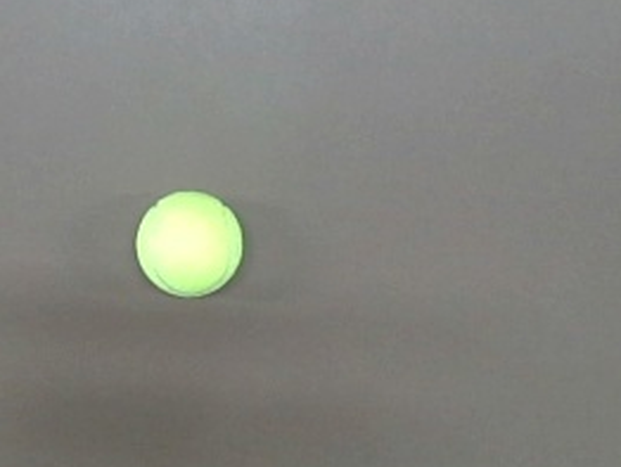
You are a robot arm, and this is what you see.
Query: What's the minimum gripper opening that fits around the tennis ball, in millimeters?
Result: 66
Query: Looking at this photo, what's the depth of the tennis ball, in millimeters?
Result: 557
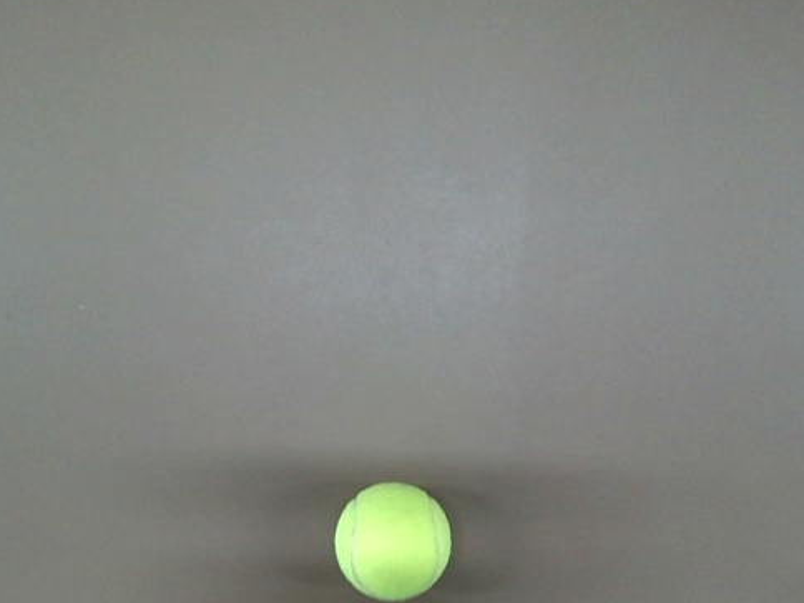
Query: Looking at this photo, what's the depth of the tennis ball, in millimeters?
Result: 345
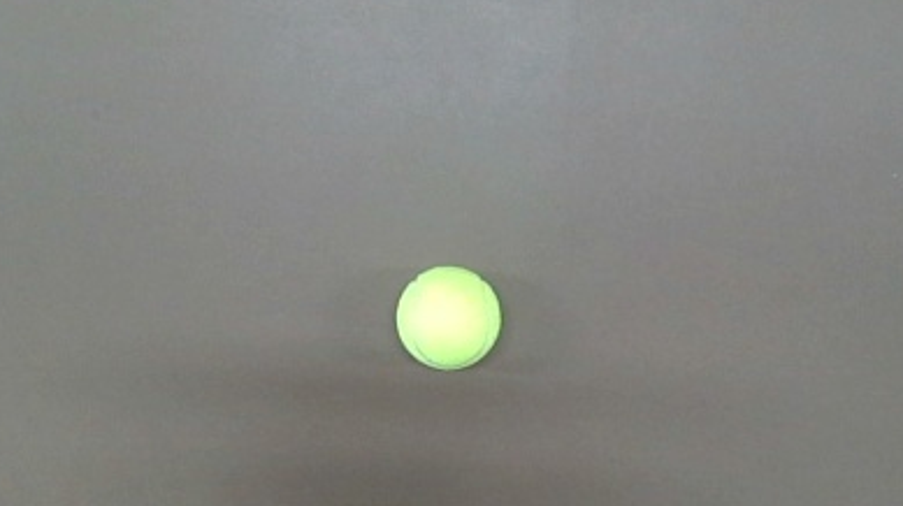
Query: Looking at this photo, what's the depth of the tennis ball, in millimeters?
Result: 557
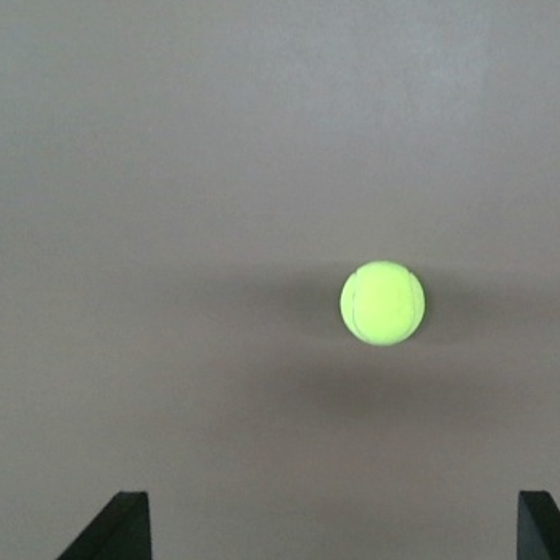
Query: Looking at this photo, what's the depth of the tennis ball, in millimeters?
Result: 471
